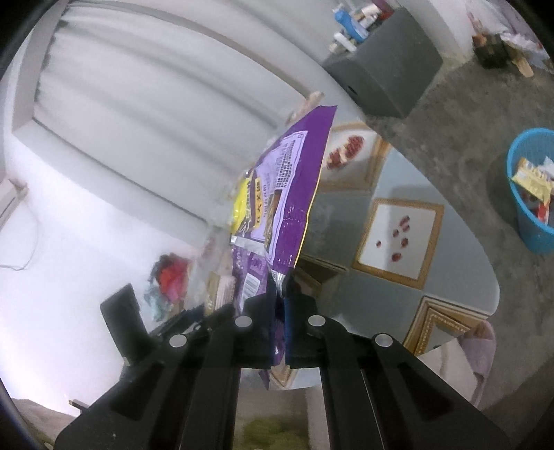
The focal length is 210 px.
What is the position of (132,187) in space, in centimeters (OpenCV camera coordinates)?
(-106.4, -29.4, 122.4)

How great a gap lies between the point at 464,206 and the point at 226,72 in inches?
46.73

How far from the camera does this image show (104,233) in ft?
3.849

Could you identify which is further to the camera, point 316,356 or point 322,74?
point 322,74

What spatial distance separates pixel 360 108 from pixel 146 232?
1.604 metres

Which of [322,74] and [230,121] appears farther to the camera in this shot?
[230,121]

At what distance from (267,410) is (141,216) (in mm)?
1503

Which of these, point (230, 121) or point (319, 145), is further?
point (230, 121)

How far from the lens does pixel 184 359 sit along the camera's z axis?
0.061 m

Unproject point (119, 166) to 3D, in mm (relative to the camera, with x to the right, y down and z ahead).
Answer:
(-1134, -437, 1119)

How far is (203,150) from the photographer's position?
123.7cm

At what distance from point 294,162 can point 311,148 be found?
1.4cm

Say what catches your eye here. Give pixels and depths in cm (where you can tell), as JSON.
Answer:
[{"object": "blue bin", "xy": [533, 194]}, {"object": "purple bag", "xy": [284, 194], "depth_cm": 13.0}]

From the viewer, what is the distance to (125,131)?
1.005 metres

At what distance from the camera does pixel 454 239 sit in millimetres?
117

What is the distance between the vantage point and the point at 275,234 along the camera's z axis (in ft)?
0.420

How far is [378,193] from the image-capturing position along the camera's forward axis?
0.196 metres

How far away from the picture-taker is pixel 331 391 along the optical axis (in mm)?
48
